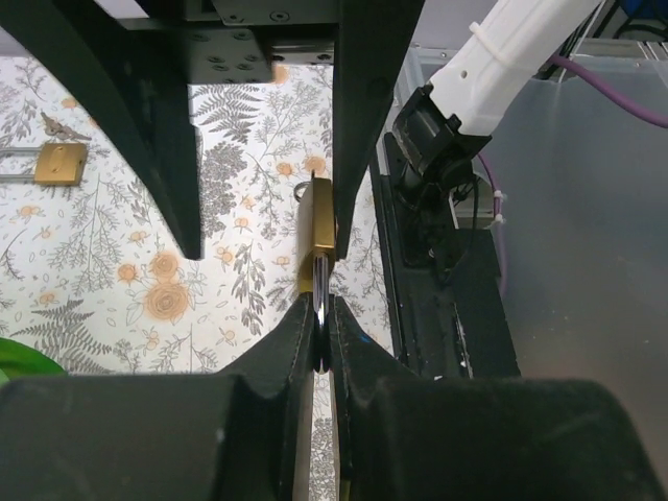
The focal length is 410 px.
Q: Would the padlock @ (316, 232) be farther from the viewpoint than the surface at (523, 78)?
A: no
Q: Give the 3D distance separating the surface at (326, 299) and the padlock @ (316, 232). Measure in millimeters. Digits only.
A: 22
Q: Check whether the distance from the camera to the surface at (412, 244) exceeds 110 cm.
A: no
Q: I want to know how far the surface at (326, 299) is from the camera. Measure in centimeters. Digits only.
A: 12.5
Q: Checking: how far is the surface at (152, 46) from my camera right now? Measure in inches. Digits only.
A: 5.7
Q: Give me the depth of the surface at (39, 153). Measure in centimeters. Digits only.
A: 49.7
